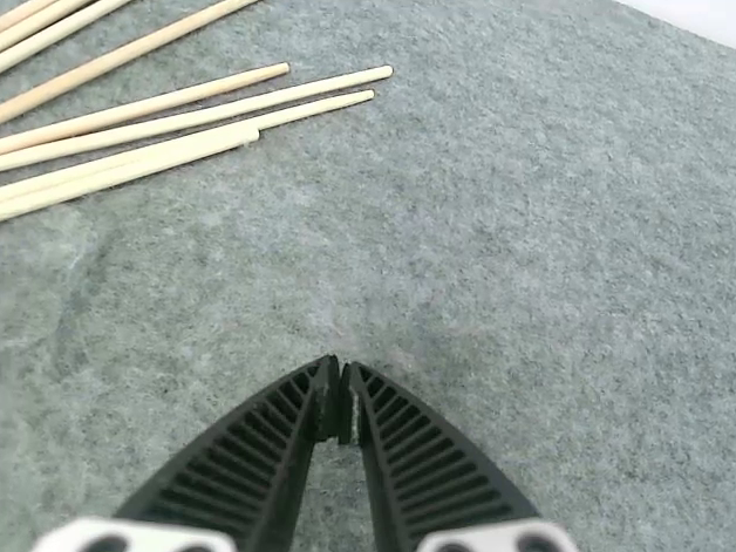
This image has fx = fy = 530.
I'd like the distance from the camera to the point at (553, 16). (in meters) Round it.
0.34 m.
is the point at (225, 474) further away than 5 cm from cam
Yes.
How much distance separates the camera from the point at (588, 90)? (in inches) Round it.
12 in.
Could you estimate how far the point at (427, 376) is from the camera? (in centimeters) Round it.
19 cm.
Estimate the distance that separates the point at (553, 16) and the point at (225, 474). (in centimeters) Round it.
35 cm.
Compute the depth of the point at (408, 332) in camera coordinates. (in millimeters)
200 mm.
